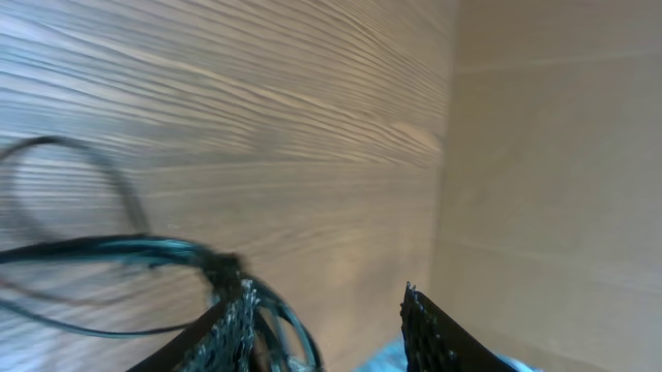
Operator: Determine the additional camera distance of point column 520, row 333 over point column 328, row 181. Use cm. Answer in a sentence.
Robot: It's 22 centimetres deeper.
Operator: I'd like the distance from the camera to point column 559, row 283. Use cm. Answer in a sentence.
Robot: I'd say 63 centimetres.
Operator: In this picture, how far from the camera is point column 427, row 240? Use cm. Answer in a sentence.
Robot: I'd estimate 75 centimetres.
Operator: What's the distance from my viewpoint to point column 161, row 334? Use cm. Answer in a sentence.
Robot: That's 30 centimetres.
